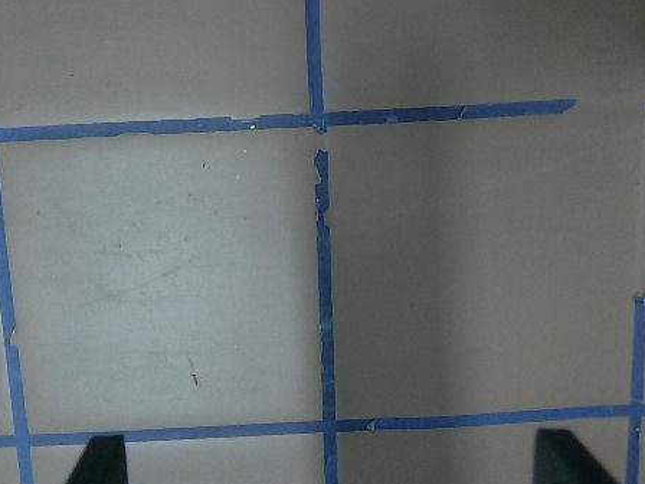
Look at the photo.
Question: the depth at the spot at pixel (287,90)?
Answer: Estimated at 46.7 centimetres.

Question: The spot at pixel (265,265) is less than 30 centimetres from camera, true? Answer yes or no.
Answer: no

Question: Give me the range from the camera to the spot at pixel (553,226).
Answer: Roughly 50.6 centimetres from the viewpoint.

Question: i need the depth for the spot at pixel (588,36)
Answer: The camera is 47.6 centimetres from the spot at pixel (588,36).

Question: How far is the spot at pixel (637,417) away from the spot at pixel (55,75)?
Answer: Roughly 51.0 centimetres.

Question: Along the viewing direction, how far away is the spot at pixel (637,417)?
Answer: Depth: 54.9 centimetres.

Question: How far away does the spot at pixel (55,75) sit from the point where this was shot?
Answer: Roughly 45.1 centimetres.

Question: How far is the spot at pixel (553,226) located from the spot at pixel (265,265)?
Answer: ~21.4 centimetres

